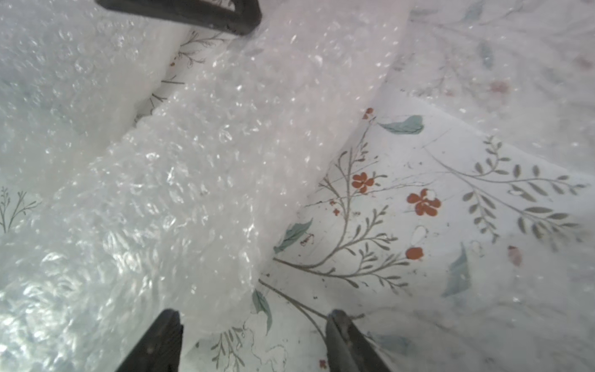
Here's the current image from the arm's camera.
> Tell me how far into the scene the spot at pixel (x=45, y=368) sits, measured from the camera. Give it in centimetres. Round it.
Approximately 10 centimetres.
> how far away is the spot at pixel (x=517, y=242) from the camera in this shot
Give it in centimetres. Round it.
Approximately 18 centimetres.
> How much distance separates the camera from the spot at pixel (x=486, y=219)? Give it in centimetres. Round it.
Approximately 18 centimetres.
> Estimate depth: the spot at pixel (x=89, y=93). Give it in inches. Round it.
Approximately 6 inches.
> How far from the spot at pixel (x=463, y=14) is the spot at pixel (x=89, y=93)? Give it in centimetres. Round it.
Approximately 27 centimetres.
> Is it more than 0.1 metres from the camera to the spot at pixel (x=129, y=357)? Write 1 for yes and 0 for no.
0
